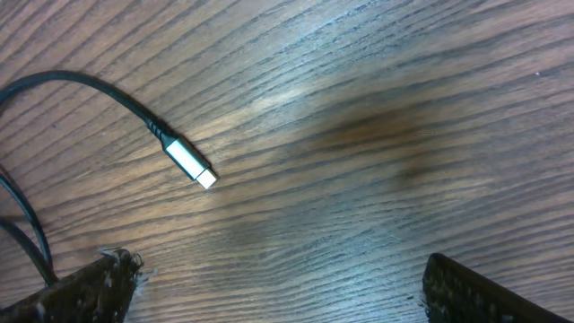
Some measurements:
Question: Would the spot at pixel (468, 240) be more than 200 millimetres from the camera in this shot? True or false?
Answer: False

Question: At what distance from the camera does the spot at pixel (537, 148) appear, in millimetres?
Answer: 115

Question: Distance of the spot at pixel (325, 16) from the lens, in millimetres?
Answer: 121

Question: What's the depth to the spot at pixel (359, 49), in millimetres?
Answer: 121

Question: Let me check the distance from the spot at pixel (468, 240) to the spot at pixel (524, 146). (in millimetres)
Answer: 45

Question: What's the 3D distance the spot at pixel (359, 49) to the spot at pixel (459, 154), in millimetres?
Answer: 61

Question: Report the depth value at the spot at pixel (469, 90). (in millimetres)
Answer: 116

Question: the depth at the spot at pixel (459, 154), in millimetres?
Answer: 122

